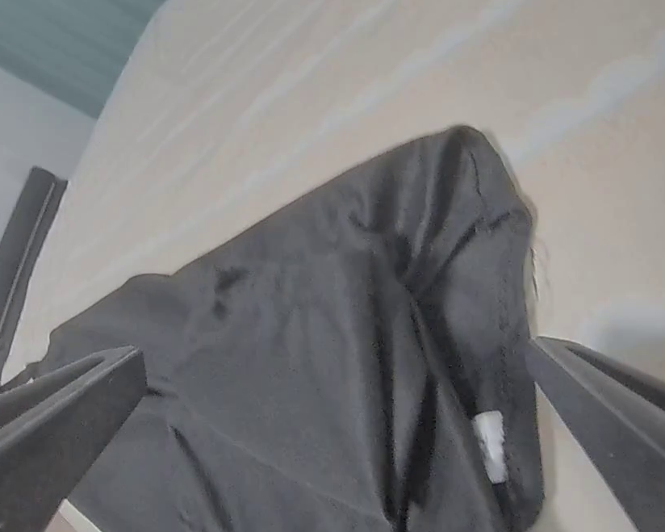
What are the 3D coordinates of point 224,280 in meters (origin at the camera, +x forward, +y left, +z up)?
(0.247, 0.063, -0.010)

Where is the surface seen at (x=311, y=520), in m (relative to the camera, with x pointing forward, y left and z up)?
(0.157, 0.007, -0.098)

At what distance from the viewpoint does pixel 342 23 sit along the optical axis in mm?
269

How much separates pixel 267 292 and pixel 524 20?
0.179 meters

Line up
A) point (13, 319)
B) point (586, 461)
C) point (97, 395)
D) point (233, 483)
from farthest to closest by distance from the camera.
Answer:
point (13, 319) → point (233, 483) → point (586, 461) → point (97, 395)

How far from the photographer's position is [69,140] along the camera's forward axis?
2248 millimetres

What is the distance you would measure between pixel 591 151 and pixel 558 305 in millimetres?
53

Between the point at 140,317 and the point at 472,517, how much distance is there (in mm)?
261

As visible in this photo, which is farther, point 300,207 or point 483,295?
point 300,207

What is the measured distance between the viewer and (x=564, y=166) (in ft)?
0.440

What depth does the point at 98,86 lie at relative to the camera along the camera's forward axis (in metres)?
2.108

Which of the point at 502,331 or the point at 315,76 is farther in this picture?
the point at 315,76

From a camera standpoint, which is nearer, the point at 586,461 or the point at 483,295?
the point at 586,461

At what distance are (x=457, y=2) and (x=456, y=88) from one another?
60mm

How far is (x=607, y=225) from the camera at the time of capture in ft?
0.393

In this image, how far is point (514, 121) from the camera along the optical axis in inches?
6.00

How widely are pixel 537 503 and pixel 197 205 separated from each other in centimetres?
31.9

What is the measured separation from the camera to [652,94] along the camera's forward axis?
11.3 cm

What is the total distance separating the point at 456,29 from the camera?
186 mm

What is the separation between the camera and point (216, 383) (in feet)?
0.685

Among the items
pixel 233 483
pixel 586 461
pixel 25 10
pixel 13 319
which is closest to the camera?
pixel 586 461

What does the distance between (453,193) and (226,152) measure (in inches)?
9.52

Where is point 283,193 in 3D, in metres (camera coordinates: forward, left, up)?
(0.257, 0.030, 0.044)
